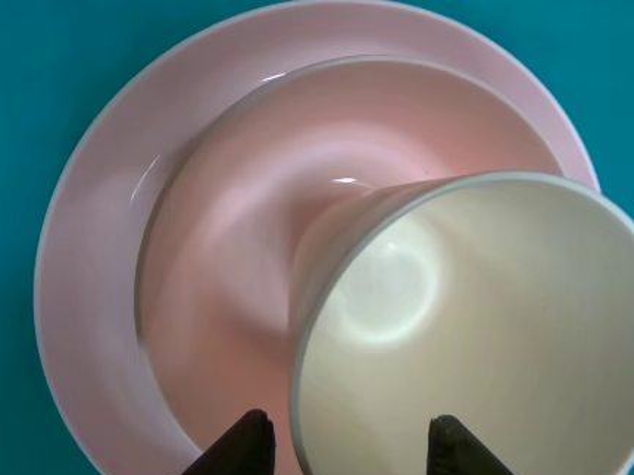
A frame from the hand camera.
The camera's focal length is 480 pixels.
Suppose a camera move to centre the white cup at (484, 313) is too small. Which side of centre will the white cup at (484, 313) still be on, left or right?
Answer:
right
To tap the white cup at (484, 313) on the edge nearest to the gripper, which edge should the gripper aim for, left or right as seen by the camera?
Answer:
left
